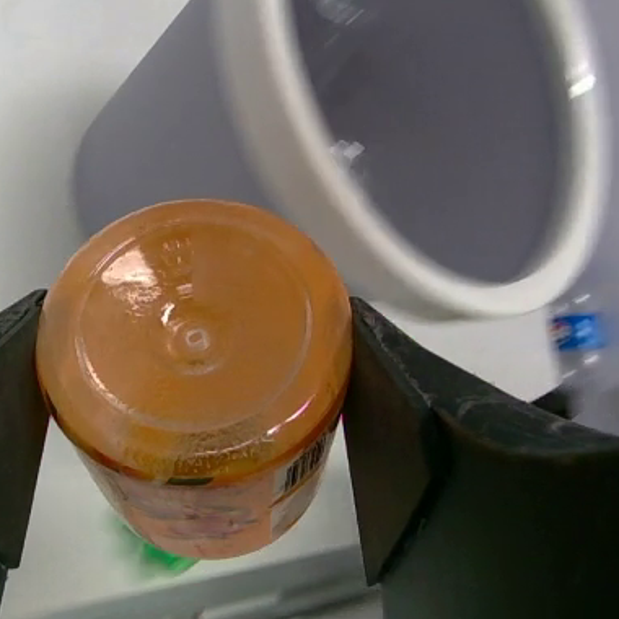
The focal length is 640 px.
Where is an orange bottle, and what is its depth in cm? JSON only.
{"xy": [194, 333], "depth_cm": 11.9}
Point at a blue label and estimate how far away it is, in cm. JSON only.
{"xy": [575, 333], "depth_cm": 76.6}
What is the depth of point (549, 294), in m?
0.302
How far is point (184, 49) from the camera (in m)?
0.315
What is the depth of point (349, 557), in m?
0.540
